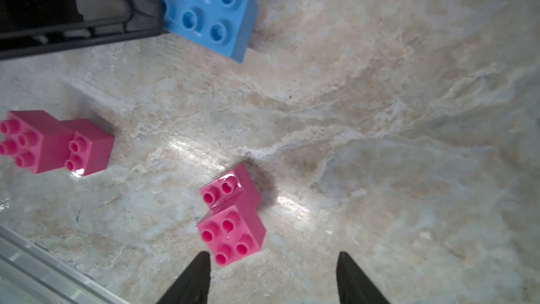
<question>how far should the hand go to the side and up or down to be in front of the blue brick
Answer in centimetres.</question>
<answer>3.7 to the left / 10.1 up</answer>
<question>Is the gripper going to be short of the blue brick even after moving 3.6 cm in the direction it points? (Y/N)</question>
<answer>Y.</answer>
